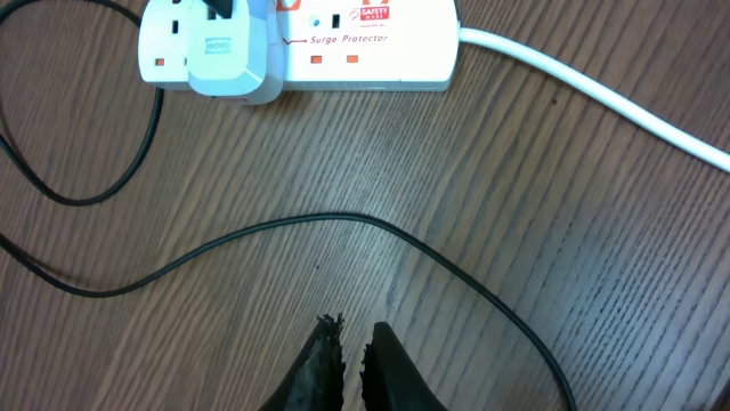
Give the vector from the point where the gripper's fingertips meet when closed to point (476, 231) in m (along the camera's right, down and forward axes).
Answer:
(0.073, -0.017, 0.141)

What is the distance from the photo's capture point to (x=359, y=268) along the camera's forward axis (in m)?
0.25

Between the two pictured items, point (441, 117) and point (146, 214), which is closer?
point (441, 117)

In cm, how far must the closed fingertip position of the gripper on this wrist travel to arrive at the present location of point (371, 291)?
15.6

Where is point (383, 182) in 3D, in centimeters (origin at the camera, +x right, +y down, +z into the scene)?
(1.5, -1.4, 24.7)

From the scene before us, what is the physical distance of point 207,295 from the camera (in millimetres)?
273

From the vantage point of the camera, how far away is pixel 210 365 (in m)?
0.27

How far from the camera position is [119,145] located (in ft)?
0.94

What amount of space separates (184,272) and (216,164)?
84 millimetres

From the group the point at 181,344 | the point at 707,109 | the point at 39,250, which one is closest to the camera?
the point at 707,109

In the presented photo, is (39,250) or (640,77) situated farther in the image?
(39,250)

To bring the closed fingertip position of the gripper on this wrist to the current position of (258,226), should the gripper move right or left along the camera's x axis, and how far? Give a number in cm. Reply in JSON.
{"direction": "left", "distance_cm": 7.1}

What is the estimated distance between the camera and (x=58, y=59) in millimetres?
295

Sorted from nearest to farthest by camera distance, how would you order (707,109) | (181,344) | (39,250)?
(707,109), (181,344), (39,250)

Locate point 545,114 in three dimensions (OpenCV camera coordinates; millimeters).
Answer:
(113, -55, 227)

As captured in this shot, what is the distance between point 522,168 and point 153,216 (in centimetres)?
26.6

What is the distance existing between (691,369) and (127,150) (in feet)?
1.32

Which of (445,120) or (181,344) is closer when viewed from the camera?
(445,120)

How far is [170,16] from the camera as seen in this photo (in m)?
0.25

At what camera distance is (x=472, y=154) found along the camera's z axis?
0.24 meters

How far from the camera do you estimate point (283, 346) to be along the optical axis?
0.26 metres

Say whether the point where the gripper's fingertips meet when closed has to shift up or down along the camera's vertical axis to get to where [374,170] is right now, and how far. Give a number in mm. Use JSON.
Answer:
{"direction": "up", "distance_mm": 57}

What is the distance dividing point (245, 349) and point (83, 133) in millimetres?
214

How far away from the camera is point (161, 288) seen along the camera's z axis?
28.0cm

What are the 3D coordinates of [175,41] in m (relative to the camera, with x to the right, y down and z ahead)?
(-0.125, -0.108, 0.246)

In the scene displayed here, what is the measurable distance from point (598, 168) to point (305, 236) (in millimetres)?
191

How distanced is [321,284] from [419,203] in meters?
0.09
